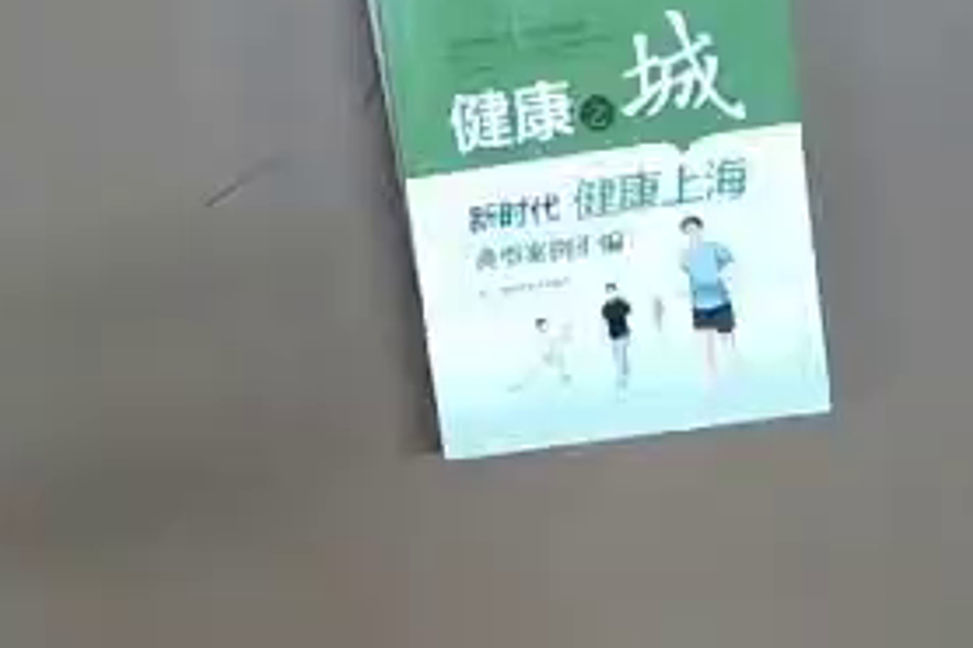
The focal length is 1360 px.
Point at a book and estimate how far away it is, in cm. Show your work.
Location: (579, 36)
Endpoints: (403, 182), (798, 132)
Span in pixels = √((798 - 403)² + (182 - 132)²) = 398 px
Physical span ≈ 17.2 cm
Depth = focal length × physical span / span in pixels = 1360 × 17.2 / 398 = 58.8 cm
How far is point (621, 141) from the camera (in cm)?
58.2
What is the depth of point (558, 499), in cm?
64.7
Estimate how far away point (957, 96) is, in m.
0.622
